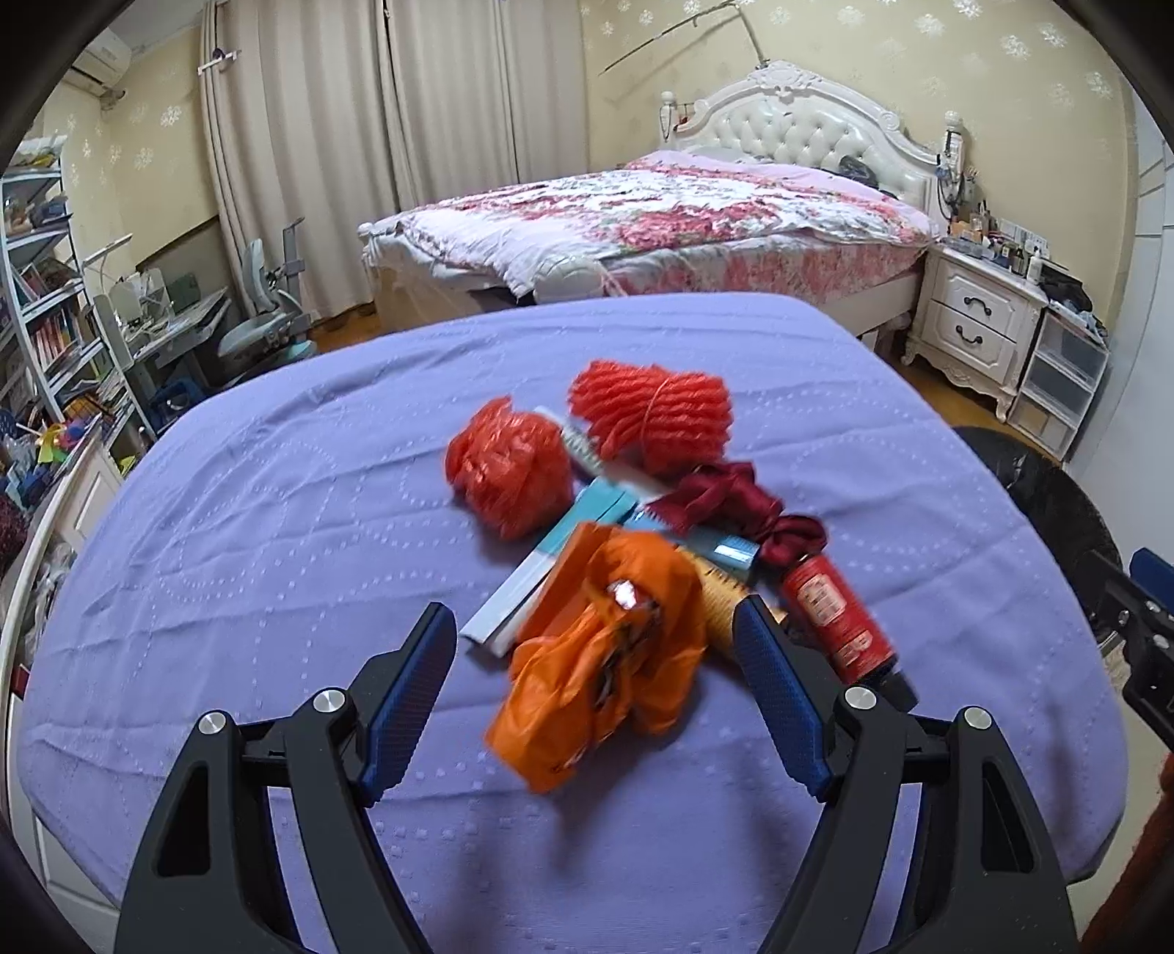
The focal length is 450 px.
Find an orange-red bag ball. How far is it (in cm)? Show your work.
Position in the image: (511, 470)
Opposite edges: (469, 509), (559, 425)
Span in the image = √((559 − 469)² + (509 − 425)²) = 123 px
Physical span ≈ 5.3 cm
Distance = focal length × physical span / span in the image = 450 × 5.3 / 123 = 19.4 cm
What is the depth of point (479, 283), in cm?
69.2
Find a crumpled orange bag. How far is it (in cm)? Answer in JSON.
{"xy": [610, 661], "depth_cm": 11.4}
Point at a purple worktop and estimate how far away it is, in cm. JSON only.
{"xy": [257, 551], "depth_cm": 20.4}
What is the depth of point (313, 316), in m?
2.235
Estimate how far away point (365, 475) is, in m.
0.245
